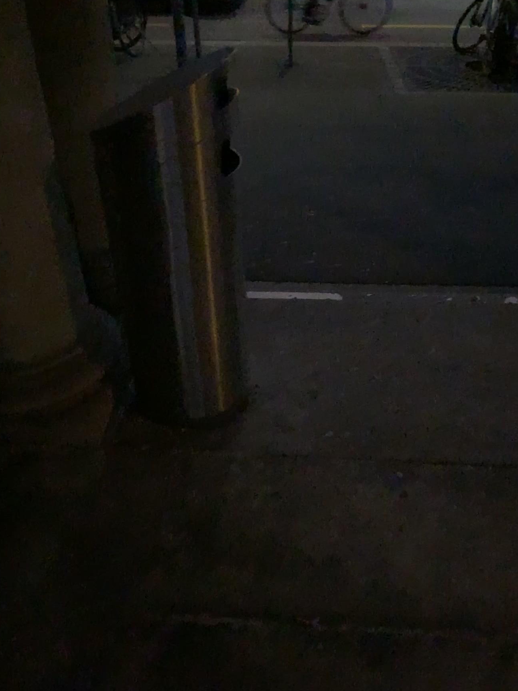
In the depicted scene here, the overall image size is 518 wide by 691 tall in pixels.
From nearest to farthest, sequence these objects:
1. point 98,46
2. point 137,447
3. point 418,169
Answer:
point 137,447, point 98,46, point 418,169

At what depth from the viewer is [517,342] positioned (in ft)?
7.53

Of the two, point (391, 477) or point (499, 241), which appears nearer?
point (391, 477)

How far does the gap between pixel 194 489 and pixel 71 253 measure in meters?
0.78

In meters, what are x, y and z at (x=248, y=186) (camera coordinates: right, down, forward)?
(-0.07, -0.99, 3.93)

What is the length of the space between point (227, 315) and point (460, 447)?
0.79 meters

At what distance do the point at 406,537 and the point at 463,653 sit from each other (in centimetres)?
31

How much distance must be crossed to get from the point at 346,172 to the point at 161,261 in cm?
281

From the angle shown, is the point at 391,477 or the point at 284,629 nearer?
the point at 284,629

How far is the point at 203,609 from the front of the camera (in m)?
1.50

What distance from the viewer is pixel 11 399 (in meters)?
1.88

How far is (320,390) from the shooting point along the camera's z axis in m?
2.11

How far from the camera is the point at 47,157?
164cm

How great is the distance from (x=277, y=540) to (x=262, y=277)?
63.3 inches

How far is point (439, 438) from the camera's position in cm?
192

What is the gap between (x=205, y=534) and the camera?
167 cm

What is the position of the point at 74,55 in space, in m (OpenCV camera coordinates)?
(-0.59, -0.93, 2.02)

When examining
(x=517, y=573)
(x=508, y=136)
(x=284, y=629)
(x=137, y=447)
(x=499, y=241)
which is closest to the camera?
(x=284, y=629)

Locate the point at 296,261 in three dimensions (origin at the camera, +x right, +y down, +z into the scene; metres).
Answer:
(0.18, -0.42, 3.16)

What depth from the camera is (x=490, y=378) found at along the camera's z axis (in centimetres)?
213

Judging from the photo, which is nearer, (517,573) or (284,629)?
(284,629)

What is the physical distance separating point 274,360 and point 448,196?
7.06 feet

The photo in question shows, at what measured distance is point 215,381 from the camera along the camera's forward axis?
1.91 metres
